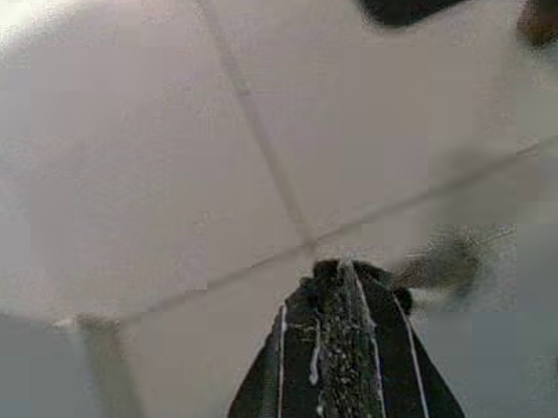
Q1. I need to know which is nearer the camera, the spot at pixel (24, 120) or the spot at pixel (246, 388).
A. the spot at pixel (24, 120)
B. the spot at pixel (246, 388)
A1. B

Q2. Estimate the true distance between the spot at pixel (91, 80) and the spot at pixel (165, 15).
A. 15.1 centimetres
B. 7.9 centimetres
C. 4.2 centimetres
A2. A

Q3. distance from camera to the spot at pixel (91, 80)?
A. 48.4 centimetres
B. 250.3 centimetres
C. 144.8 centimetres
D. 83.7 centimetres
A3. D

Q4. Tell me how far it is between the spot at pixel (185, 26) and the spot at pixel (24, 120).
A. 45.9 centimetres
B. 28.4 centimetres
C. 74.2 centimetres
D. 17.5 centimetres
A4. B

